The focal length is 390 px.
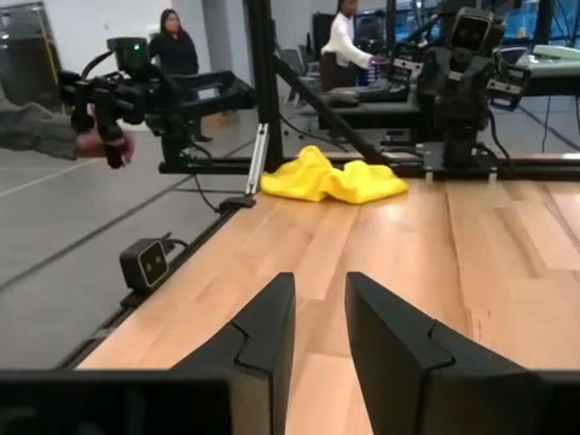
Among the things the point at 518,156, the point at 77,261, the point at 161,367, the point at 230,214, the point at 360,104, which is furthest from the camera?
the point at 77,261

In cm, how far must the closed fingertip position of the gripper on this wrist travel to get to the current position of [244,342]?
4.6

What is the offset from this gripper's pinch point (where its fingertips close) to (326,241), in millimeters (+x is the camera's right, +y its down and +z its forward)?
(40, 13, 431)

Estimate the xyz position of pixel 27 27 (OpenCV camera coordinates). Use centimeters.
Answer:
(-319.8, -231.6, 472.2)

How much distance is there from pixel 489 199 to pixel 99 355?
584 mm

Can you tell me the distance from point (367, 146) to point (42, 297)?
199.0cm

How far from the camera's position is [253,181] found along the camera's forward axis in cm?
74.9

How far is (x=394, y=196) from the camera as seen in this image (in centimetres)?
67.3

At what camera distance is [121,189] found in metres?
3.638

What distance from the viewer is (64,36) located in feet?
15.873

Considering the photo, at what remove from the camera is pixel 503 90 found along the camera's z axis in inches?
21.36

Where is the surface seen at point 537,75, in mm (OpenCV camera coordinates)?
(617, -355, 975)

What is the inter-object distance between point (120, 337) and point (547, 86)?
3.659ft

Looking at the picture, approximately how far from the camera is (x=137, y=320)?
0.404m

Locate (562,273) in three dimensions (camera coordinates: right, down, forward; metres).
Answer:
(0.297, 0.061, 0.424)

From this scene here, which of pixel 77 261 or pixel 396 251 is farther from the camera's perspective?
pixel 77 261

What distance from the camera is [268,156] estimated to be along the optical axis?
0.816m

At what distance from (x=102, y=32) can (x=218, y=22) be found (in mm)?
1489

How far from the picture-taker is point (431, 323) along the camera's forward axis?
75 mm

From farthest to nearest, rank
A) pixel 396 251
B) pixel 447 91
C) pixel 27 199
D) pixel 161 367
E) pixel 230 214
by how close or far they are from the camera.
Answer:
pixel 27 199, pixel 230 214, pixel 447 91, pixel 396 251, pixel 161 367

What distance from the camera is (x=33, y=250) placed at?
256.9 centimetres

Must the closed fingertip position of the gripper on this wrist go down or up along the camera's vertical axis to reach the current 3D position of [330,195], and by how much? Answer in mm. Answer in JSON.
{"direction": "up", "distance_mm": 57}

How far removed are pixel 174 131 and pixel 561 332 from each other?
78.2 centimetres

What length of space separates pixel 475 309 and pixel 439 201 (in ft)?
0.944

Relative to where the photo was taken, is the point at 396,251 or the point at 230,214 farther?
the point at 230,214

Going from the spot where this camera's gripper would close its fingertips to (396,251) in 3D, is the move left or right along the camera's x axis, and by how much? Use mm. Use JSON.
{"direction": "right", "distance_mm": 125}

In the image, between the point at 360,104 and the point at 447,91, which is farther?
the point at 360,104
